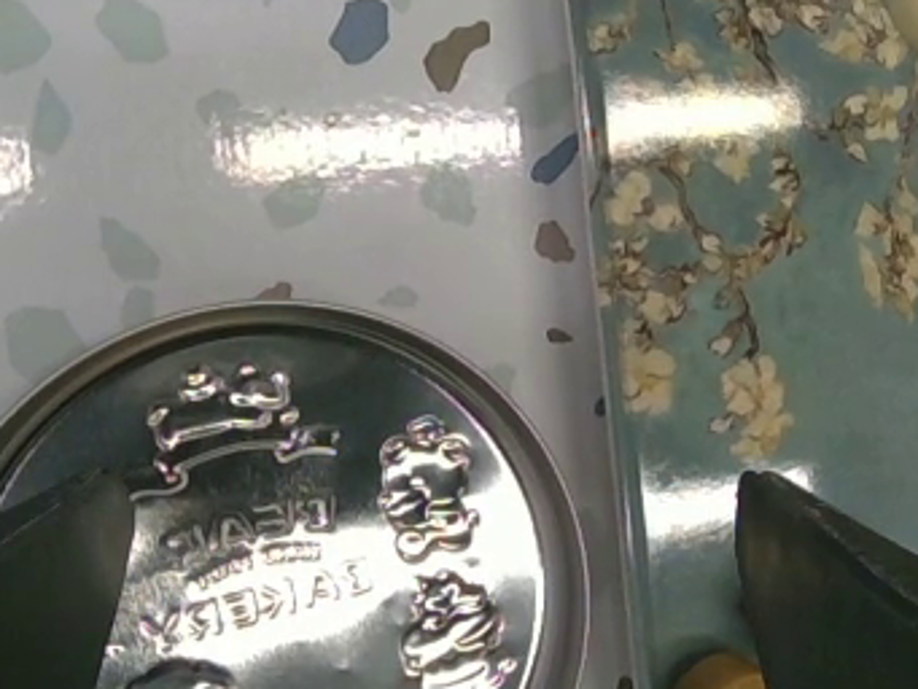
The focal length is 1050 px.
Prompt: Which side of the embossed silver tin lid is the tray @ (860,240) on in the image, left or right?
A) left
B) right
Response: B

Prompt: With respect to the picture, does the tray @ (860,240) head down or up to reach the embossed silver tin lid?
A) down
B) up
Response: A

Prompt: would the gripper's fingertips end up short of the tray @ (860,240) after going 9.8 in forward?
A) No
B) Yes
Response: A

